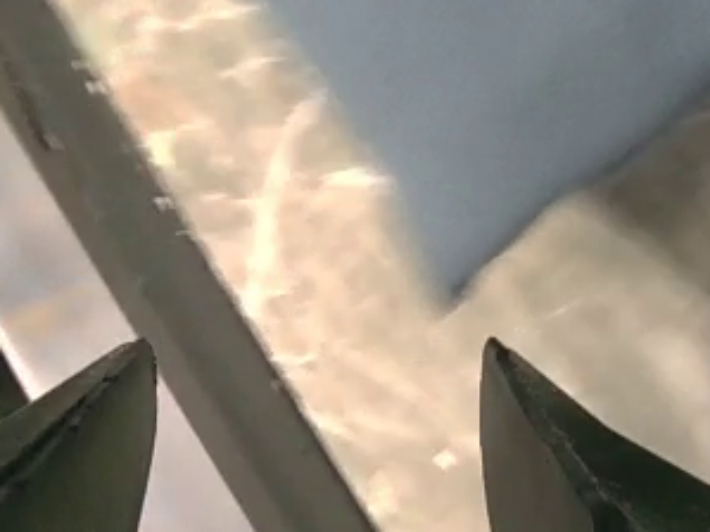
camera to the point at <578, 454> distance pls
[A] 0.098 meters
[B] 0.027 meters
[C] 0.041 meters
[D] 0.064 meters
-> [A] 0.098 meters
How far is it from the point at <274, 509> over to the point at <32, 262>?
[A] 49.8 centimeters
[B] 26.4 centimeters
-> [B] 26.4 centimeters
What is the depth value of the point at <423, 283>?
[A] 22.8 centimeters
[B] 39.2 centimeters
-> [A] 22.8 centimeters
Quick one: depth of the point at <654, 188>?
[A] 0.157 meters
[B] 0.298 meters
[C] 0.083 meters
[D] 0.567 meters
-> [A] 0.157 meters
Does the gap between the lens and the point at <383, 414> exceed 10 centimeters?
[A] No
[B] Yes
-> [B] Yes
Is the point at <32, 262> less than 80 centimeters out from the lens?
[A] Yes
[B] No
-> [A] Yes
